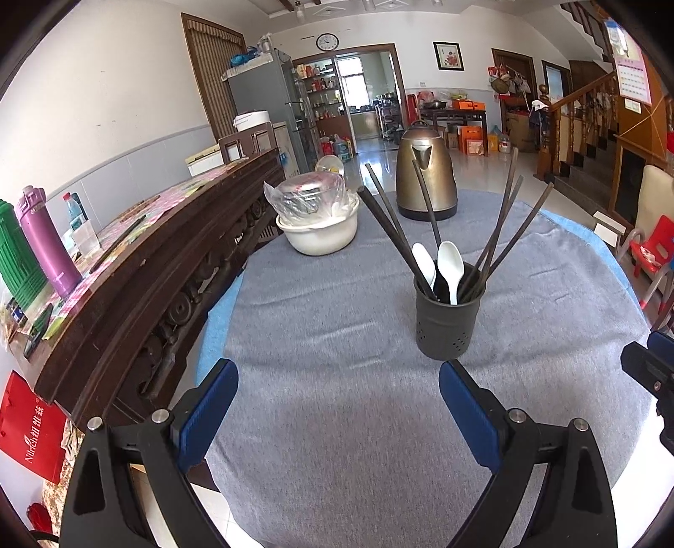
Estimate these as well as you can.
**Question:** Need depth of the spot at pixel <529, 256> from the camera. [cm]
**Answer:** I'd estimate 41.0cm.

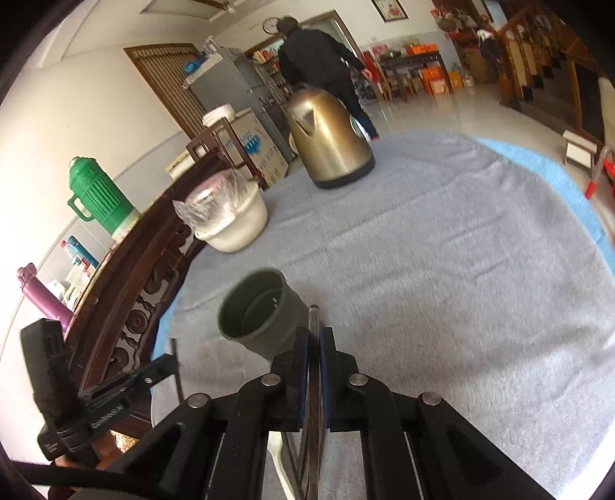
**Question:** Need depth of the spot at pixel <173, 132> from the camera. [cm]
**Answer:** I'd estimate 174.3cm.

